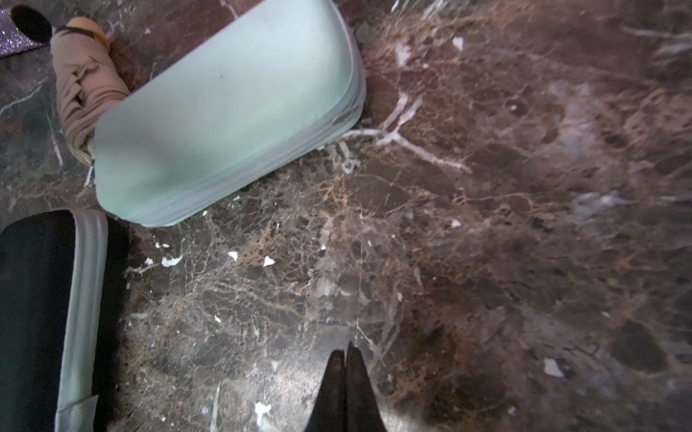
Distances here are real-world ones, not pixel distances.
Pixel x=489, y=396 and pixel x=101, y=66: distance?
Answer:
351mm
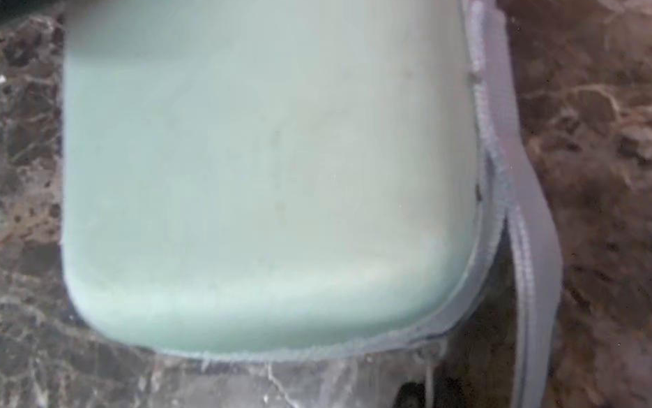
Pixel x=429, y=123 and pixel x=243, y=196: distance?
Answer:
31mm
